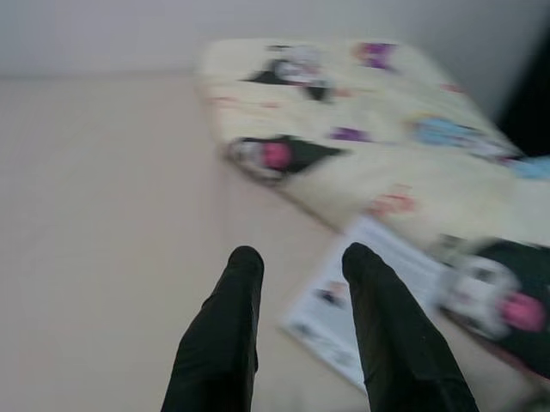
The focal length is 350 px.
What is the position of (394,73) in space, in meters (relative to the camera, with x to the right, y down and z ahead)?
(0.295, -0.335, 0.889)

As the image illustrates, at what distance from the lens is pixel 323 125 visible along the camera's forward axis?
0.692 meters

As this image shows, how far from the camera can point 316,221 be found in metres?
0.572

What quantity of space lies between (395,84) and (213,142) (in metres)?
0.477

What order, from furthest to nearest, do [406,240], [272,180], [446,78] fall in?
[446,78], [272,180], [406,240]

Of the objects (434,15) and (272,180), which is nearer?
(272,180)

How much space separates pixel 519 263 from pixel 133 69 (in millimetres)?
926

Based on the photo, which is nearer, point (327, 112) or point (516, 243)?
point (516, 243)

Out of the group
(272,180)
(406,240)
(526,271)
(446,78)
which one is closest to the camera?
(526,271)

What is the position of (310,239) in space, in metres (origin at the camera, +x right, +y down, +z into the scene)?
(0.049, 0.054, 0.544)

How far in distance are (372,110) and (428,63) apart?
0.948 feet

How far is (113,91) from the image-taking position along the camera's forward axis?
0.837 metres

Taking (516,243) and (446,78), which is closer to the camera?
(516,243)

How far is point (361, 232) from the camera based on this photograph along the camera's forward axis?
1.630 feet

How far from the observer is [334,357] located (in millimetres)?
409

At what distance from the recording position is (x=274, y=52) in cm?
86.4

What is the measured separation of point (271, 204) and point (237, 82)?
0.348 meters

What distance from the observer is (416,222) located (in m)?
0.482

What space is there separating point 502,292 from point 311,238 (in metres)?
0.256

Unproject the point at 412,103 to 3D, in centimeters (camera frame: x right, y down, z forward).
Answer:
(30.9, -23.5, 80.7)

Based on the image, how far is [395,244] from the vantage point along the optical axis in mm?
485

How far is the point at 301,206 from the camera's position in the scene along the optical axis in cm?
58.8

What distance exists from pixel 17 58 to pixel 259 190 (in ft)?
2.378
